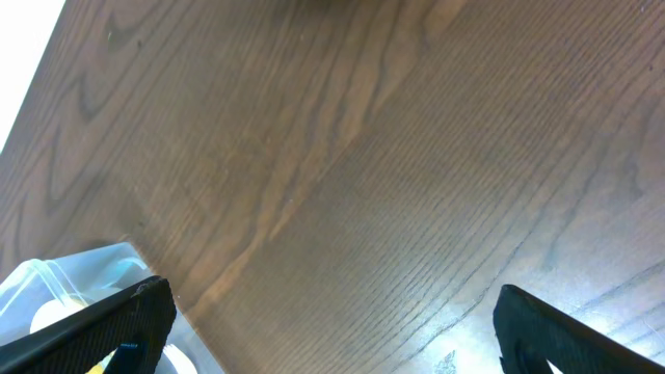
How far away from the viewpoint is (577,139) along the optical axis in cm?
23.5

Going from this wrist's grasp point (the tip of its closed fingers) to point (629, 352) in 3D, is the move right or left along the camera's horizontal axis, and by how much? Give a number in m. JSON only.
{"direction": "right", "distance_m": 0.054}

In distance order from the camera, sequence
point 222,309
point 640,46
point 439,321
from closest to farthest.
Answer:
point 640,46 → point 439,321 → point 222,309

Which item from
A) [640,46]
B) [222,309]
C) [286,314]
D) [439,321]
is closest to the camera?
[640,46]

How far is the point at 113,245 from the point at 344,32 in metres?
0.33

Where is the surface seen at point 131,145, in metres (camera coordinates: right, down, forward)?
(-0.214, -0.043, 0.362)

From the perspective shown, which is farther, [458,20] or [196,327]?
[196,327]

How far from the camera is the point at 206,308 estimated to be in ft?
1.17

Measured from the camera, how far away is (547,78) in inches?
9.29

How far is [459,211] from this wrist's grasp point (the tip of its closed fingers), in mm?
200

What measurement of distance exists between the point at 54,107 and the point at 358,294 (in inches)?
15.98

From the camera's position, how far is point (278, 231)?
1.045 feet

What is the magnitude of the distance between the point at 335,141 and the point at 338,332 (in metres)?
0.18

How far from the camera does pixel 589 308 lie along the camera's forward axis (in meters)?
0.25

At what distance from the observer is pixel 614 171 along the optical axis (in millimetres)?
231

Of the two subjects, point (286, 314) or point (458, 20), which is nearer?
point (458, 20)

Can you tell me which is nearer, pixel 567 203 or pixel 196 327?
pixel 567 203

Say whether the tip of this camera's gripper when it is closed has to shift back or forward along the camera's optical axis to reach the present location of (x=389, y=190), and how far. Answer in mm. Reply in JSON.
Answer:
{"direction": "forward", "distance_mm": 186}

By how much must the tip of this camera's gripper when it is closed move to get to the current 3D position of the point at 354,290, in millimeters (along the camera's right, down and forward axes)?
(23, 59, 207)

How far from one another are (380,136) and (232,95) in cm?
14.6

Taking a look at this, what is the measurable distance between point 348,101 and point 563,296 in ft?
0.73

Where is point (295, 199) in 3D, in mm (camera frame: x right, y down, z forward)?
(-31, 13, 309)

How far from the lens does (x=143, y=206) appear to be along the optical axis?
36.7cm

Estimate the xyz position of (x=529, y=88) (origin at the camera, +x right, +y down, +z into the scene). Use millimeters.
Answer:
(144, -70, 240)

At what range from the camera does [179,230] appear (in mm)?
356

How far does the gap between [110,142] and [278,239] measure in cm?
22.4

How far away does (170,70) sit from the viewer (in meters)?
0.33
